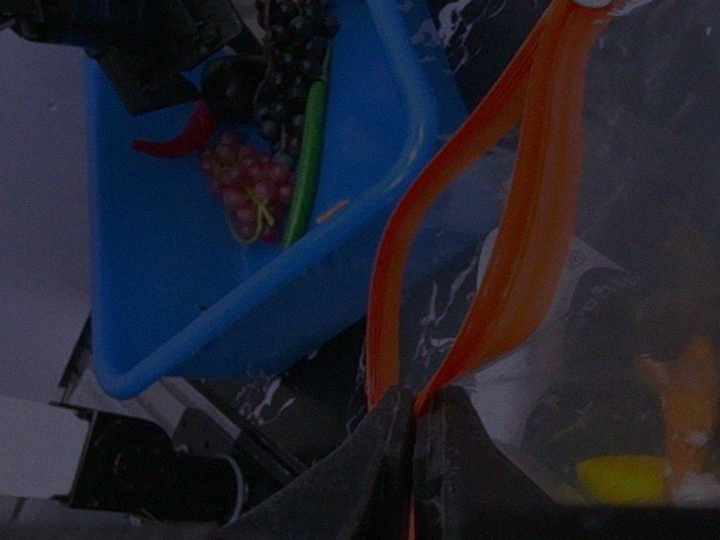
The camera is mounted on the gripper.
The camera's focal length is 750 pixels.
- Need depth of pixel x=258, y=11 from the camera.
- 657 mm
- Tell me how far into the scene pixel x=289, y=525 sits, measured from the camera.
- 79 mm
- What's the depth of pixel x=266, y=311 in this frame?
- 472 mm
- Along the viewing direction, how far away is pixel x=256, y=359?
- 543 mm
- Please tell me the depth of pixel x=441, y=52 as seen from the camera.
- 546 mm
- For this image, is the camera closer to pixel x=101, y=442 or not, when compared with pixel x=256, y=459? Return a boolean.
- True
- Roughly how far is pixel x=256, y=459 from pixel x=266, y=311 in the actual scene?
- 167 mm
